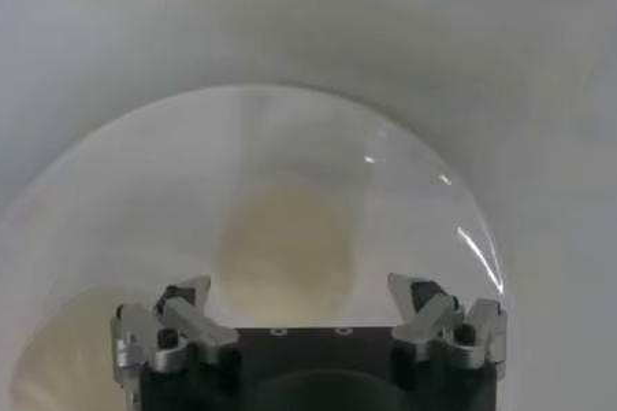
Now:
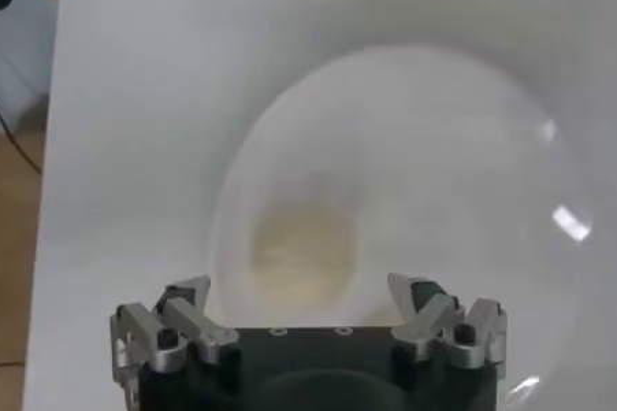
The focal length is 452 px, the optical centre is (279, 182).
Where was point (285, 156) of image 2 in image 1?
[85, 230]
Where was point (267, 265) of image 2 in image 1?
[52, 380]
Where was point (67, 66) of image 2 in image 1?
out of view
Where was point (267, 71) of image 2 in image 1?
[73, 106]
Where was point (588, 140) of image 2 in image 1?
[523, 221]
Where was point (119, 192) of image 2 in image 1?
out of view
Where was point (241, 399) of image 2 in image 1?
on the gripper
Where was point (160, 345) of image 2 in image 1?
on the gripper
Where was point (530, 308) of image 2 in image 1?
out of view
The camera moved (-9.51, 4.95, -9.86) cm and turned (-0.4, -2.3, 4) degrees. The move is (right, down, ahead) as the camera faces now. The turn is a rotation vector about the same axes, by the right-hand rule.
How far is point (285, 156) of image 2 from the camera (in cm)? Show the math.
Match in image 1: (85, 230)
Lens distortion: small
Corrected for the turn = (85, 230) rotated by (0.4, 2.3, -4) degrees = (110, 239)
Parallax in x = 110 - 285 = -175 px
Pixels from centre = 110 - 279 = -169 px
Depth = (focal length * move right - pixels from centre * move ahead) / parallax = (452 * (-9.51) - (-169) * (-9.86)) / (-175) = (-4298.52 - 1666.34) / (-175) = -5964.86 / (-175) = 34.1 cm
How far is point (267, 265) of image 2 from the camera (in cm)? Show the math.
Match in image 1: (52, 380)
Lens distortion: small
Corrected for the turn = (52, 380) rotated by (0.4, 2.3, -4) degrees = (89, 387)
Parallax in x = 89 - 267 = -178 px
Pixels from centre = 89 - 279 = -190 px
Depth = (focal length * move right - pixels from centre * move ahead) / parallax = (452 * (-9.51) - (-190) * (-9.86)) / (-178) = (-4298.52 - 1873.4) / (-178) = -6171.92 / (-178) = 34.7 cm
